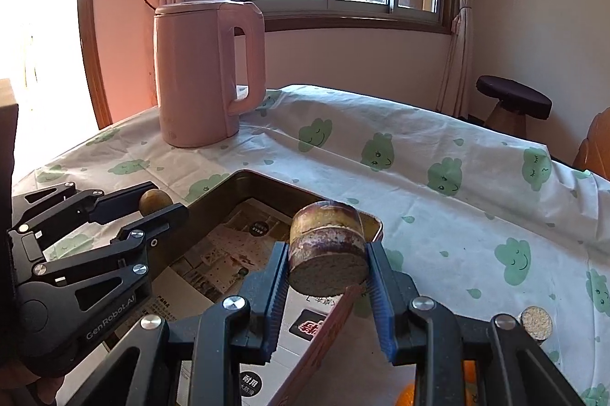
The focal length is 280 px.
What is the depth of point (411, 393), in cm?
11.8
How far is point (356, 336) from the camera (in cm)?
17.5
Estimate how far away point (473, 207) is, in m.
0.29
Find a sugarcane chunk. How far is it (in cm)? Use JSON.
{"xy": [327, 255], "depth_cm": 9.6}
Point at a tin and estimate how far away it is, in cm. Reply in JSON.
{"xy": [212, 203], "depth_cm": 24.3}
